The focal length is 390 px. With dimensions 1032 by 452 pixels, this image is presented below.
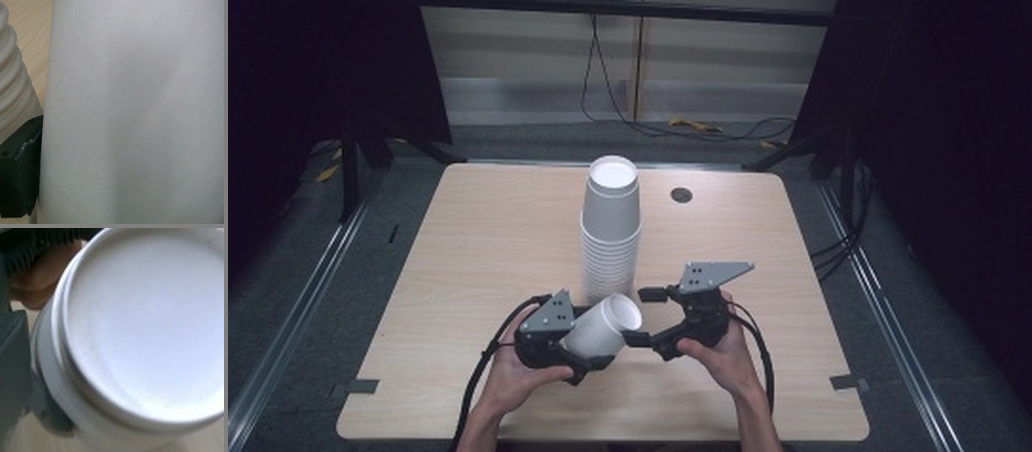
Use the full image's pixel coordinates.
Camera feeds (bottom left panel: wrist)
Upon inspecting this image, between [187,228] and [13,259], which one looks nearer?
[187,228]

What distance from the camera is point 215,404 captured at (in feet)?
0.329

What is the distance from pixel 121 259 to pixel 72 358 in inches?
1.23

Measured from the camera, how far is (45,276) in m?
0.206

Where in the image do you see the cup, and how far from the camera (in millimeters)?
(164,330), 106 millimeters

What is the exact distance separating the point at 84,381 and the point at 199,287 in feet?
0.139

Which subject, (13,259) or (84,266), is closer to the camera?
(84,266)

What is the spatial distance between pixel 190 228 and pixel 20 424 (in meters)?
0.210

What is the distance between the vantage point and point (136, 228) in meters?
0.108

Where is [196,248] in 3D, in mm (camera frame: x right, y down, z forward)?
(25, -27, 112)

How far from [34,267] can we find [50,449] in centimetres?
12.1

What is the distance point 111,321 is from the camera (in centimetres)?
10.4

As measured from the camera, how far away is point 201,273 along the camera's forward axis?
111 mm

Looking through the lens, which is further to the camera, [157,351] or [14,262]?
[14,262]

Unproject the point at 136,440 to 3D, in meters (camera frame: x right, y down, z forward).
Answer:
(0.008, 0.030, 0.121)

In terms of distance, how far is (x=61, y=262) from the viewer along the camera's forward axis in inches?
8.09

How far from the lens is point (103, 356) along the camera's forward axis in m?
0.102

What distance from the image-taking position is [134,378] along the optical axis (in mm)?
102
